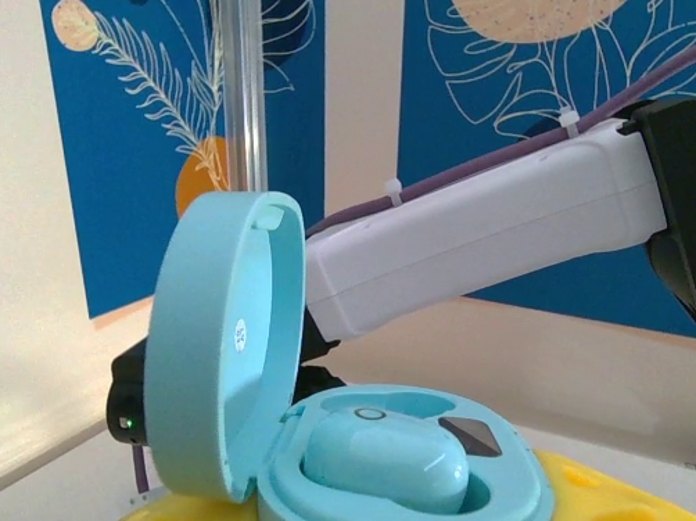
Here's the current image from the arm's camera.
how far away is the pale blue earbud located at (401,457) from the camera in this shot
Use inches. around 3 inches
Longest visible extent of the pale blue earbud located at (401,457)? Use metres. around 0.02 metres
